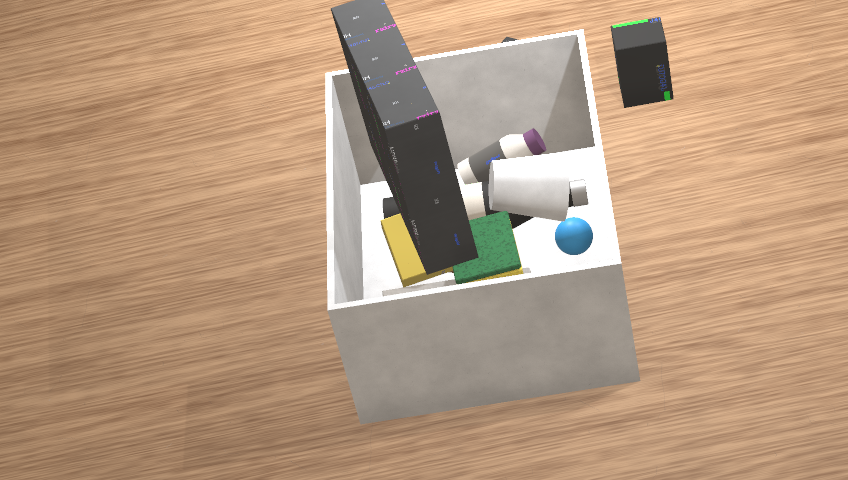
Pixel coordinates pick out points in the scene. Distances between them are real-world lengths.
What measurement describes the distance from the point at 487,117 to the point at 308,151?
25.6cm

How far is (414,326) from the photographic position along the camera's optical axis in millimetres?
2185

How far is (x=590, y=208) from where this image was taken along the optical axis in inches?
96.97

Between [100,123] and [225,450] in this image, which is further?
[100,123]

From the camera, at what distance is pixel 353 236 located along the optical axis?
2.418 metres

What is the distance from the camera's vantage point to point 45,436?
2.349 m

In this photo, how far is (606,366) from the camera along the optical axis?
87.96 inches

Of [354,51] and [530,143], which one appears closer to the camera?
[354,51]

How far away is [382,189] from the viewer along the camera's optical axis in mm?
2555

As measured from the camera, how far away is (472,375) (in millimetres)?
2235

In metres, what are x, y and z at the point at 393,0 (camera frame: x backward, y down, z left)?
(-2.848, -0.319, 0.041)

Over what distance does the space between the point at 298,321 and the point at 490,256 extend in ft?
0.924

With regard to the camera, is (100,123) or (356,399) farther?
(100,123)

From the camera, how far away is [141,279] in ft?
8.257

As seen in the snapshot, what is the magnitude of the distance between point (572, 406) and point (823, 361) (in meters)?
0.265

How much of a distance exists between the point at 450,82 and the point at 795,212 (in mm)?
421

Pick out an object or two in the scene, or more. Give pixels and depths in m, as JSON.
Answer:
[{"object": "ball", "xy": [573, 236], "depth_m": 2.380}, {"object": "box", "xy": [642, 62], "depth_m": 2.548}]

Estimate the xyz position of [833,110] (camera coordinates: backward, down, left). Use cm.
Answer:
(-251.9, -15.2, -48.2)
